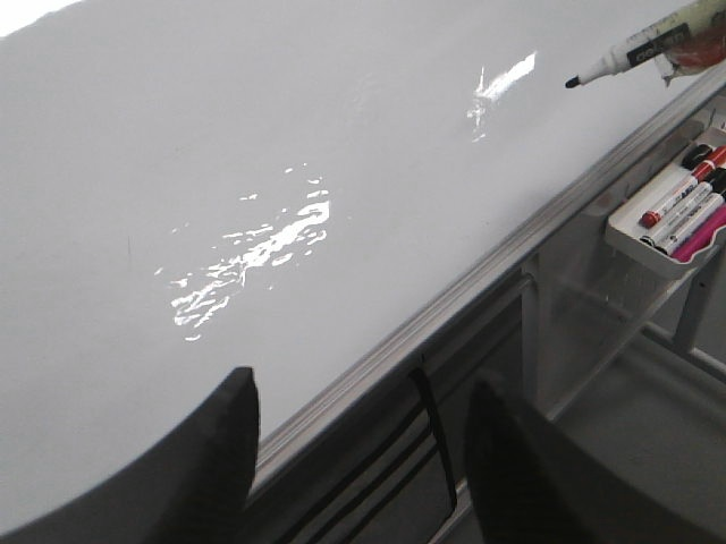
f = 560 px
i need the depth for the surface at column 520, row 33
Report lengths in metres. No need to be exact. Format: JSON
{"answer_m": 0.38}
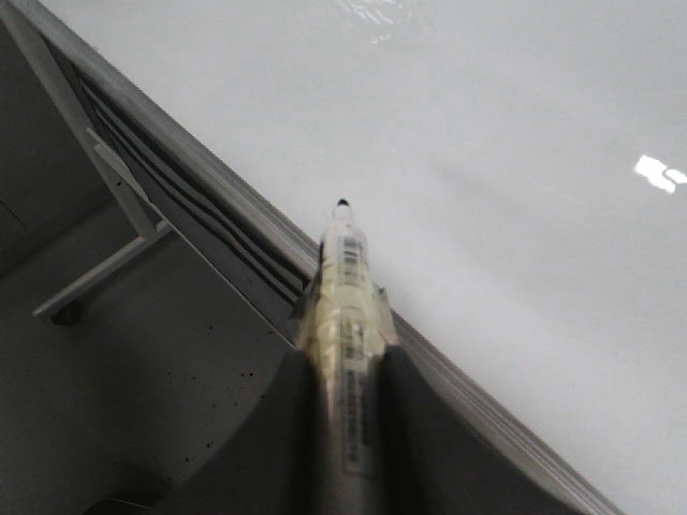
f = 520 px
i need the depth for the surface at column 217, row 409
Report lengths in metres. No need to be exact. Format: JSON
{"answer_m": 1.06}
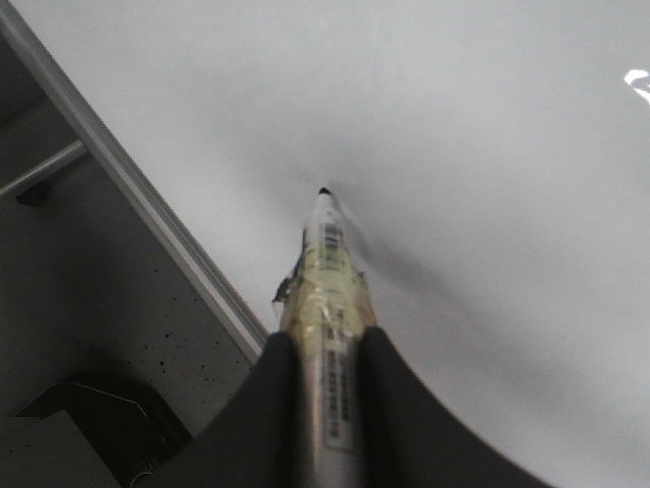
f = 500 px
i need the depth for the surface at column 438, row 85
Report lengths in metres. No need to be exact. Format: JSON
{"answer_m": 0.15}
